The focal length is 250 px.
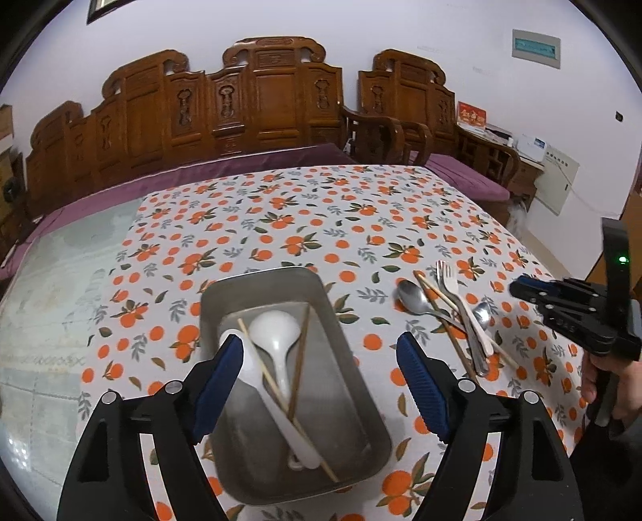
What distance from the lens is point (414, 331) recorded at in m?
0.267

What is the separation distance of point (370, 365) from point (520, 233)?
1.853 metres

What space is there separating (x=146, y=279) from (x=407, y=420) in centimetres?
38.2

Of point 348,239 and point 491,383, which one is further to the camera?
point 348,239

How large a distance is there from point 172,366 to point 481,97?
2.149 metres

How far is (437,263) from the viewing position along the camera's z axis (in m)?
0.355

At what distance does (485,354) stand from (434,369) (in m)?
0.219

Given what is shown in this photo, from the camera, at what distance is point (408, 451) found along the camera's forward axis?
6.64 inches

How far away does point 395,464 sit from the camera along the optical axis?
0.160 m

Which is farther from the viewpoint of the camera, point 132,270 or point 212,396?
point 132,270

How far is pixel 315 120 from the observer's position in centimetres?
109.4

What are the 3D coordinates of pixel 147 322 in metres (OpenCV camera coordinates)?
(-0.218, 0.062, 0.251)

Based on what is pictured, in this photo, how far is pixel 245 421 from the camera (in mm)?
185

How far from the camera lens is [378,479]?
15.1cm

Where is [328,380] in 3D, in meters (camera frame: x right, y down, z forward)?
(0.007, 0.104, 0.221)

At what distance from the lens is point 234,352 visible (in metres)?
0.102

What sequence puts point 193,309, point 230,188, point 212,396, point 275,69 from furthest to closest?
point 275,69, point 230,188, point 193,309, point 212,396

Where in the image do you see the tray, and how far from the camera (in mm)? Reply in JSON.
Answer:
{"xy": [361, 405], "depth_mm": 187}
